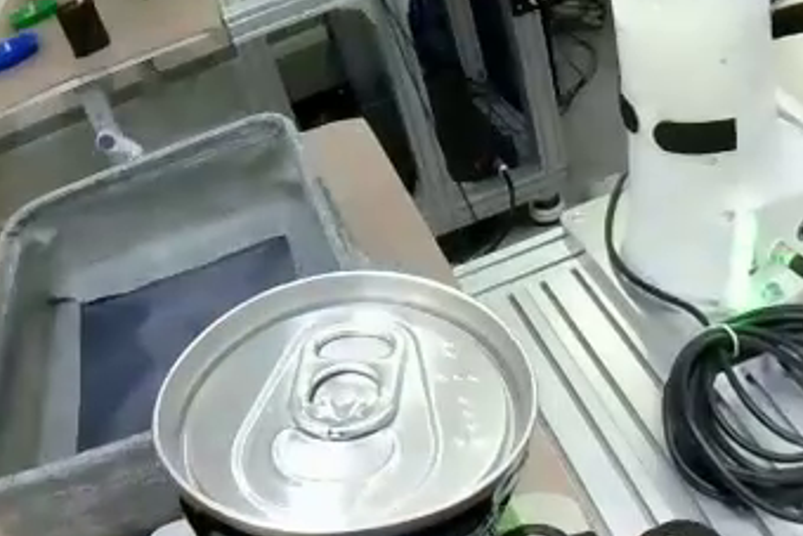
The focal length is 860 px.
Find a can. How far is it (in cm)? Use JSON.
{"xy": [345, 426], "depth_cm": 11.2}
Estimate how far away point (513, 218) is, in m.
2.00
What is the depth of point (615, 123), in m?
2.21
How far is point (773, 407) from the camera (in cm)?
52.2
